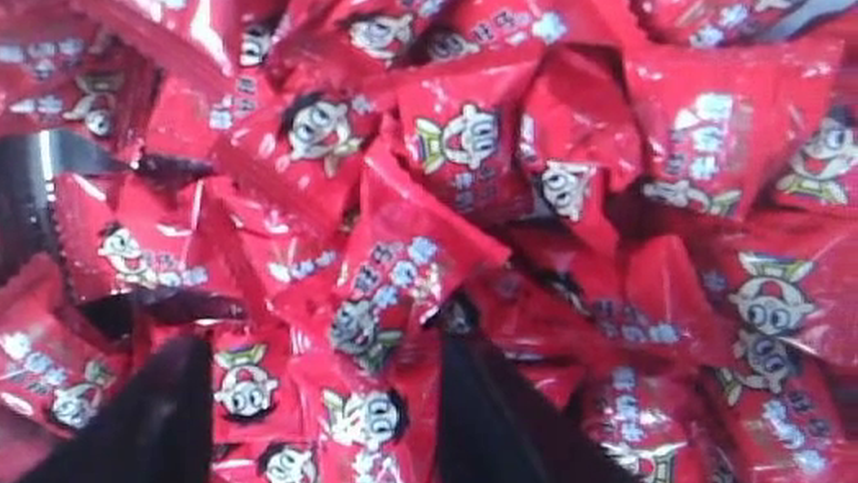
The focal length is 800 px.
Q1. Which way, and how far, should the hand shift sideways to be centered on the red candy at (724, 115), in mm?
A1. right: 63 millimetres

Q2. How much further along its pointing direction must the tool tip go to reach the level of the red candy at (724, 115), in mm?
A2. 22 millimetres

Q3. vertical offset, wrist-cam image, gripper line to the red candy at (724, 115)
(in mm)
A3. up: 36 millimetres

